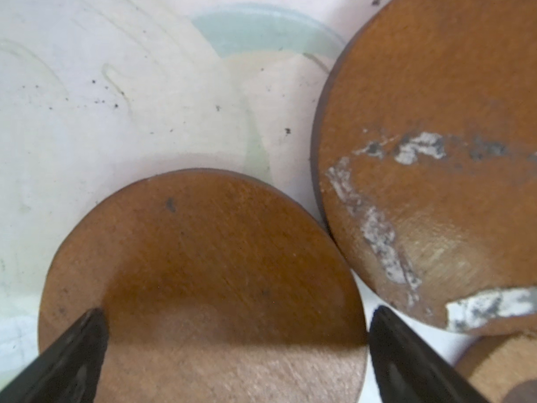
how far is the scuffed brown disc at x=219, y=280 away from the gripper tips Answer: Around 15 millimeters, I'd say.
